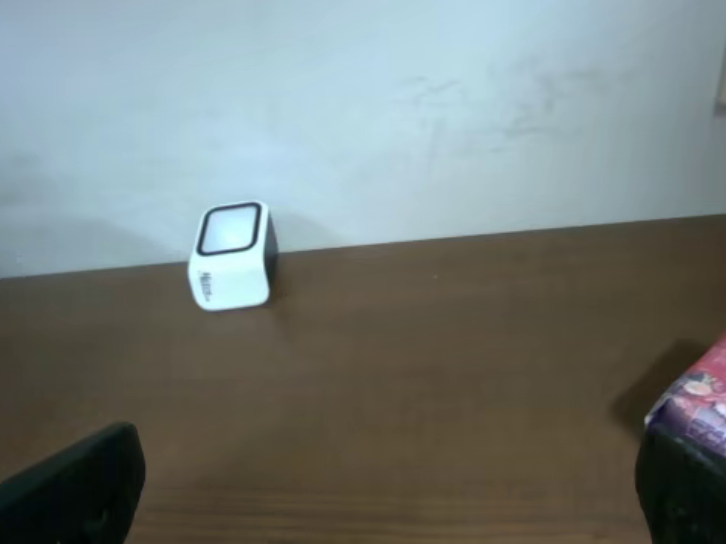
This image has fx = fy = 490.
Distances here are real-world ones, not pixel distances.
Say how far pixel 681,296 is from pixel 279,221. 48.9 centimeters
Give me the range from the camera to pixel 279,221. 68.1 centimeters
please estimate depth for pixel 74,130 64.9 centimeters
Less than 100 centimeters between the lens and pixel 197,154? Yes
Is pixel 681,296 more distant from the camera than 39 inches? No
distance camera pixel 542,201 62.3 centimeters
